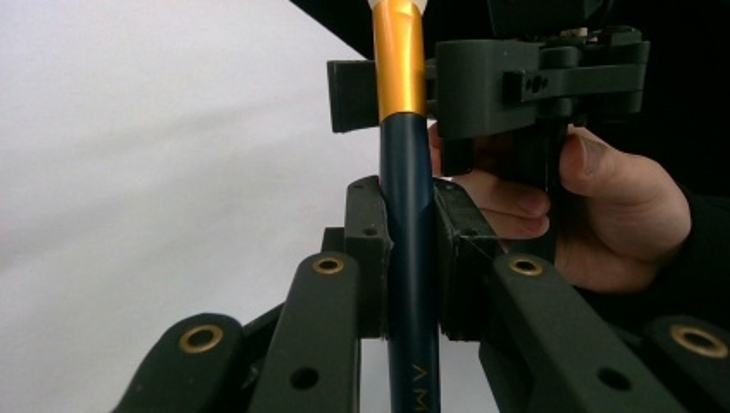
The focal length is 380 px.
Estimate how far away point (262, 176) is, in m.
0.273
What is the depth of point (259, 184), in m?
0.266
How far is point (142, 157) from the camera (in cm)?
23.5
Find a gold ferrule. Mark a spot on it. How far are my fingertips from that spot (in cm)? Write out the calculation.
Where the fingertips would meet: pixel (398, 213), depth ~ 11.2 cm
Gold ferrule: pixel (391, 23), depth ~ 10.2 cm
Ahead = object depth - fingertip depth = 10.2 - 11.2 = -1.0 cm
Right of the fingertips ~ -0.3 cm
Down from the fingertips ~ -5.2 cm
Straight-line distance = sqrt(ahead**2 + right**2 + down**2) = sqrt((-1.0)**2 + (-0.3)**2 + (-5.2)**2) = 5.3 cm
